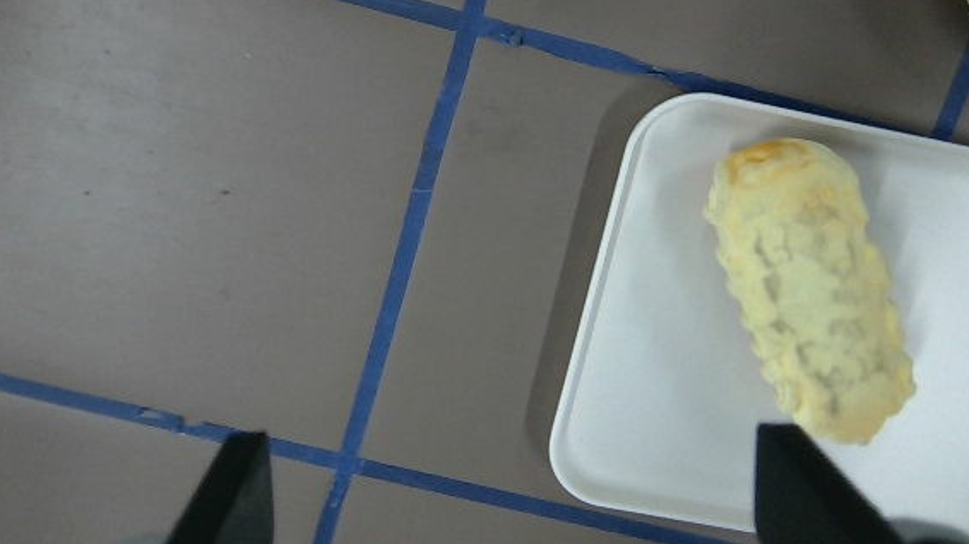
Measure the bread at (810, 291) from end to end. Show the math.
True span ≈ 14.7 cm
Edges: (763, 142), (859, 442)
Span in the image = √((859 - 763)² + (442 - 142)²) = 315 px
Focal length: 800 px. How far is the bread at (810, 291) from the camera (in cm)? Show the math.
Depth = focal length · true span / span in the image = 800 · 14.7 / 315 = 37.3 cm
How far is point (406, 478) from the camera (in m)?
0.422
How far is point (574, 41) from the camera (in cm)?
37.5
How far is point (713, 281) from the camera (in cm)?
40.1
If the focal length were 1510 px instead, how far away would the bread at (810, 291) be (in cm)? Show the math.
Depth = focal length · true span / span in the image = 1510 · 14.7 / 315 = 70.5 cm
